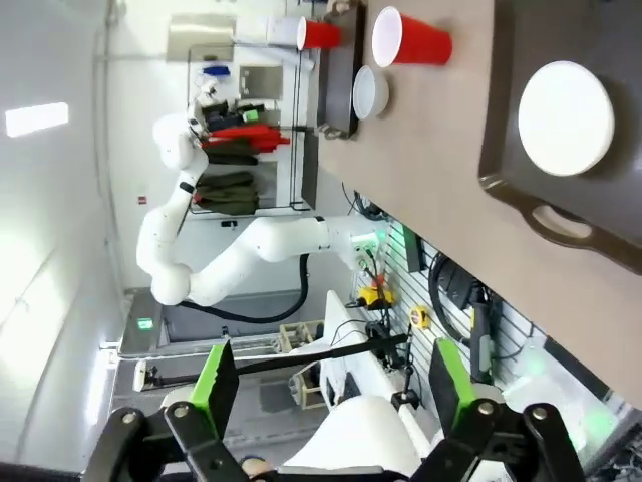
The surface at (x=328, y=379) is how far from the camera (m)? 1.56
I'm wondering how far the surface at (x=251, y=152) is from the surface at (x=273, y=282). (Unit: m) 2.01
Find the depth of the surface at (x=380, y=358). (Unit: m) 1.13
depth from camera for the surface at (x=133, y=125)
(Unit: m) 3.49
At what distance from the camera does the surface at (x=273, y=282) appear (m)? 5.26
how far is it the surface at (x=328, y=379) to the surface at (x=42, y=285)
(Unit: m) 2.22
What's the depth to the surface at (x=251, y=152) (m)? 4.07
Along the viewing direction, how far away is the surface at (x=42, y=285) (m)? 2.12
